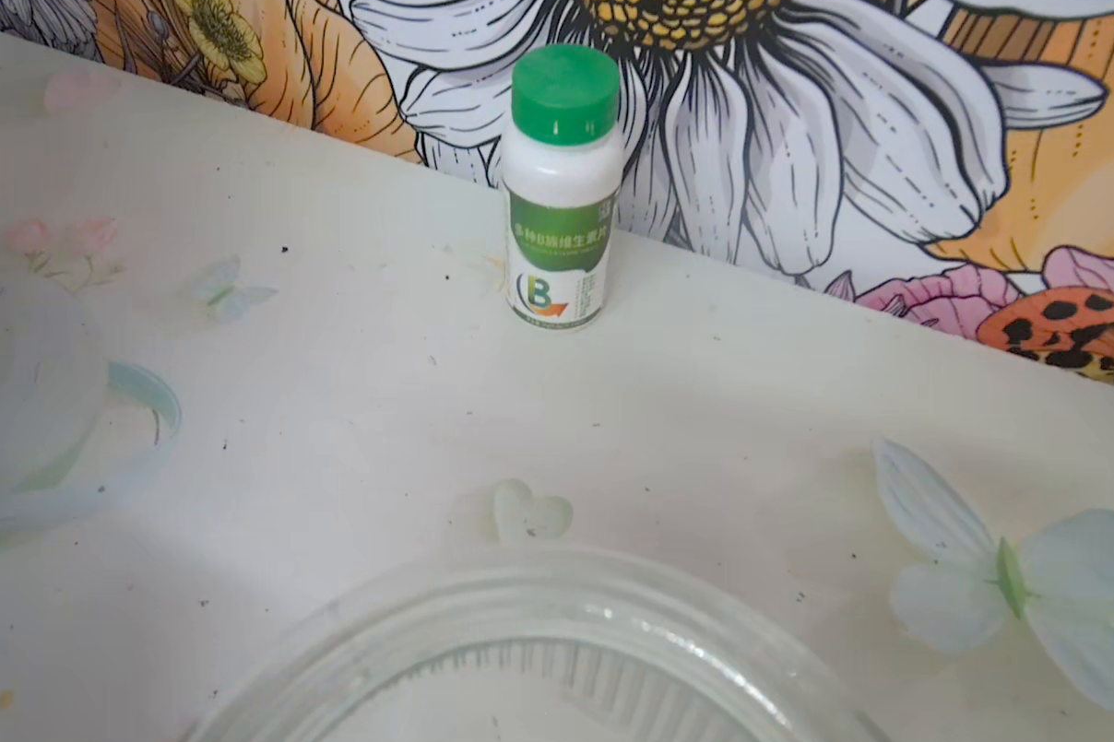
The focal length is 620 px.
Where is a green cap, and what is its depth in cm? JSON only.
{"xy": [566, 77], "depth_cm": 22.5}
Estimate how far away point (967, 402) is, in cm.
28.0
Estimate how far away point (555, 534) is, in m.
0.25
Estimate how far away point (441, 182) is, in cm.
35.8
